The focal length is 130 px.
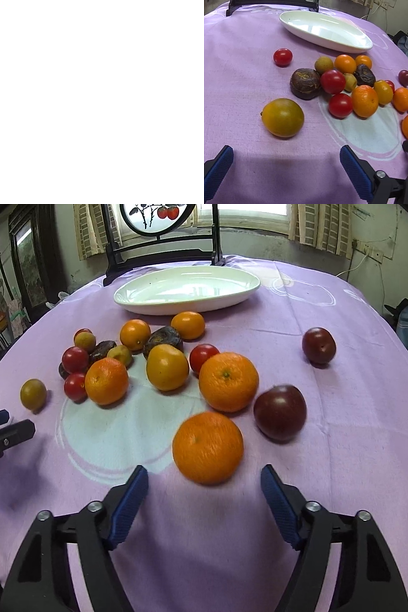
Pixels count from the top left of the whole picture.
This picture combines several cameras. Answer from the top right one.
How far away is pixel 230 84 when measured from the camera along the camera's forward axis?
0.515 feet

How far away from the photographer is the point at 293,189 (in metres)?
0.102

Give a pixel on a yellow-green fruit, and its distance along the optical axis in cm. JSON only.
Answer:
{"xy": [282, 117], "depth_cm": 11.2}

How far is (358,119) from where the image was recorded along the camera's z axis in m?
0.170

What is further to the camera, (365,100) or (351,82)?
(351,82)

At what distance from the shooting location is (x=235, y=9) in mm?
388

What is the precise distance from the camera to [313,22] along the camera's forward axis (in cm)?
36.3

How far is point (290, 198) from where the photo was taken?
9.5 centimetres

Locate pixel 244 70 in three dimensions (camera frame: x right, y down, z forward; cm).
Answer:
(-9.1, -4.8, 17.7)

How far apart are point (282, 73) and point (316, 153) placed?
125 mm

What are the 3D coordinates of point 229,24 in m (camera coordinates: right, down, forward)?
(-0.203, -0.224, 0.272)

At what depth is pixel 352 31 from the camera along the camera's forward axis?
0.365m

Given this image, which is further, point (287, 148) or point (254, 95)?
point (254, 95)

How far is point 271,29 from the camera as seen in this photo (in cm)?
28.1

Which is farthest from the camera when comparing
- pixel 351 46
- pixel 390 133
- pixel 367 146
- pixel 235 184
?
pixel 351 46

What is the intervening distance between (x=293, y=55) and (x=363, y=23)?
1.830 feet

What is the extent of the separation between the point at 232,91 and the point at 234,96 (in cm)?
1.0

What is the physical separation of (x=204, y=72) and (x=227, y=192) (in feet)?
0.592

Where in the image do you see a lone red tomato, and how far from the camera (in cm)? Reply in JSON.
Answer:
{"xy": [283, 56], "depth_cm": 18.9}
